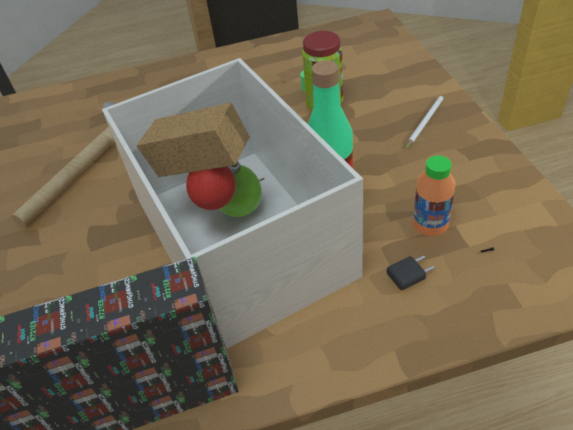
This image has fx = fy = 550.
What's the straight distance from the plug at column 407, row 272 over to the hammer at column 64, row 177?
Around 542 mm.
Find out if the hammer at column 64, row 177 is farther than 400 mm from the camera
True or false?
True.
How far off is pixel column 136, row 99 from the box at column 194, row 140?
134 mm or so.
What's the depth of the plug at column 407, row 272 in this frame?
The plug at column 407, row 272 sits about 683 mm away.
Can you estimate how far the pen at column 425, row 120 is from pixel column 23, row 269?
approx 642 mm
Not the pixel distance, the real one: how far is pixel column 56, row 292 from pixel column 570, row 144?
2090 mm or so.
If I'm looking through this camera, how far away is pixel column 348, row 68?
That's 1037 mm.
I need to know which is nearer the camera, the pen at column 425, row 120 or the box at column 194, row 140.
the box
